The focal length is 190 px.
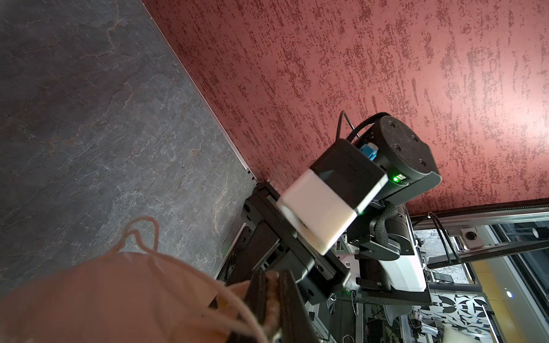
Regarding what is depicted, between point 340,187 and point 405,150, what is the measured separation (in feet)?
0.381

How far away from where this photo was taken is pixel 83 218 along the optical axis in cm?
33.1

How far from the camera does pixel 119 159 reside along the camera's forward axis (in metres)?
0.393

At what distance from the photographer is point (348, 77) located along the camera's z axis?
0.498 meters

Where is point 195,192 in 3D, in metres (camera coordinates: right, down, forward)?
(-0.206, 0.056, 0.515)

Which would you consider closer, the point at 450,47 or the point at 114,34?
the point at 450,47

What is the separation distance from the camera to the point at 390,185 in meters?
0.169

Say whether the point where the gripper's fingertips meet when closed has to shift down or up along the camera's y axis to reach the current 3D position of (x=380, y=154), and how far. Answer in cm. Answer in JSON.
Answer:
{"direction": "up", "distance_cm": 6.3}

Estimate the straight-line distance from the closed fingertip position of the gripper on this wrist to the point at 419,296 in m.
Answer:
0.350

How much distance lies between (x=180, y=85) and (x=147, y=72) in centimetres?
8.8

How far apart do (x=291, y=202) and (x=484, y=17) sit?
55.8cm

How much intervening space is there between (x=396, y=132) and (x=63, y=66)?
0.550m

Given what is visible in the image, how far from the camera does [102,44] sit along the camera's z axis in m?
0.414

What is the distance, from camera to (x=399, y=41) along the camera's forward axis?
42.6 cm

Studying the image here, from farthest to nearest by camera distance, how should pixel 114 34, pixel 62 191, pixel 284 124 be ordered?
pixel 284 124, pixel 114 34, pixel 62 191

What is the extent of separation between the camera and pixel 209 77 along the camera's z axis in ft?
2.062

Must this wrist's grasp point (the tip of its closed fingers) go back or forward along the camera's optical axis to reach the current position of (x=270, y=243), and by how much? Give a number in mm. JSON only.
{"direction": "forward", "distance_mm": 52}

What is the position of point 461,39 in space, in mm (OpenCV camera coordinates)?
(383, -248, 391)

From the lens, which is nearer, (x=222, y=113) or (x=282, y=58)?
(x=282, y=58)

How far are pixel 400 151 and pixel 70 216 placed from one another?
0.477m

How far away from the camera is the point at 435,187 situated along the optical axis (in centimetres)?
57.8

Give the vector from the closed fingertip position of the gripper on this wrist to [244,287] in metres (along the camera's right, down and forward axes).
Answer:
(-0.019, 0.021, 0.031)

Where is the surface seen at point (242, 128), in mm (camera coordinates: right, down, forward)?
(-110, -142, 698)

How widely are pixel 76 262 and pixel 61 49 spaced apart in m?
0.361

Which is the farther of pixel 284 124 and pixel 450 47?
pixel 284 124

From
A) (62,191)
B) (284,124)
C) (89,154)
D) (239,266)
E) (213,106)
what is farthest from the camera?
(213,106)

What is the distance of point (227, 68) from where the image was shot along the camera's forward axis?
59.4cm
